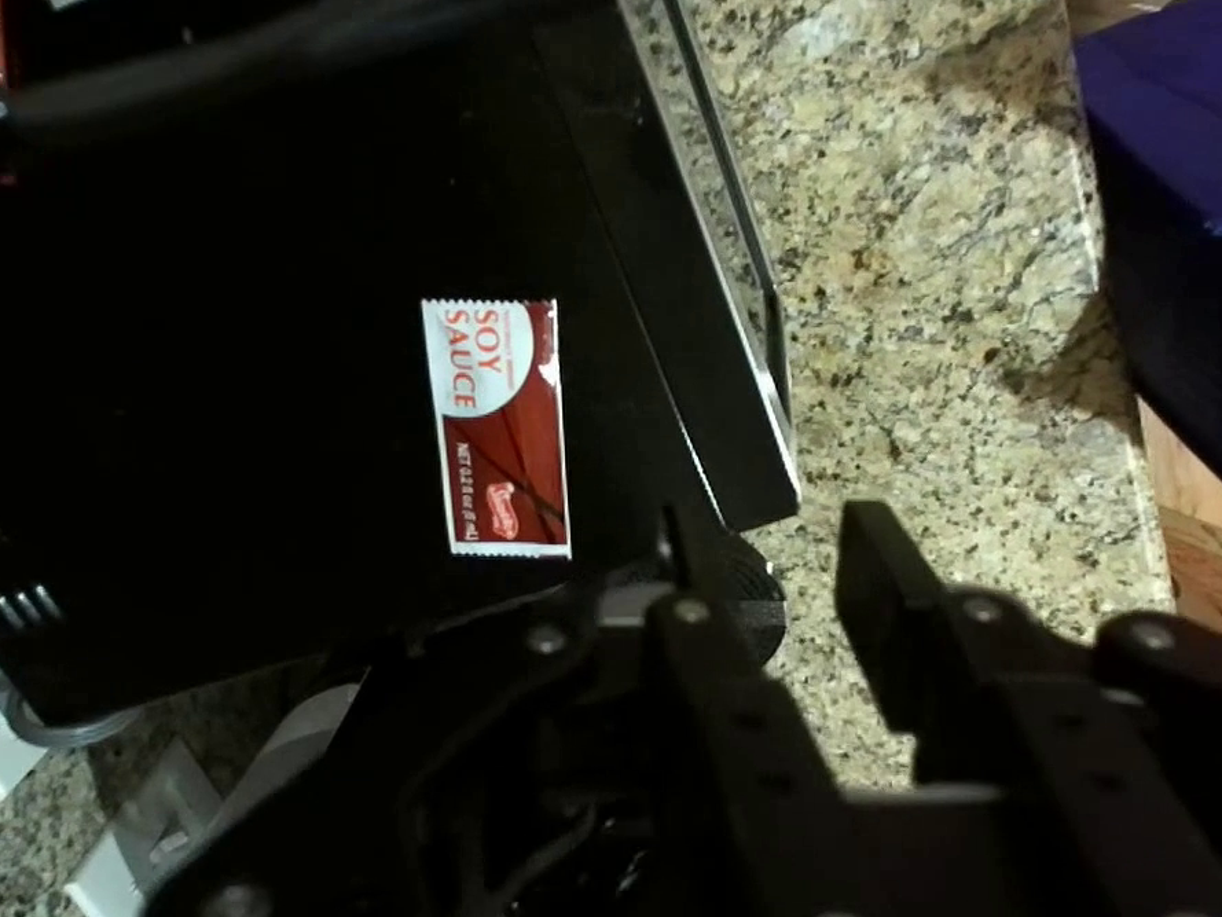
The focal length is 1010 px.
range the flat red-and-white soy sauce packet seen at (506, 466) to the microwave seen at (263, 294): 98 millimetres
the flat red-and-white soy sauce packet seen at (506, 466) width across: 43 millimetres
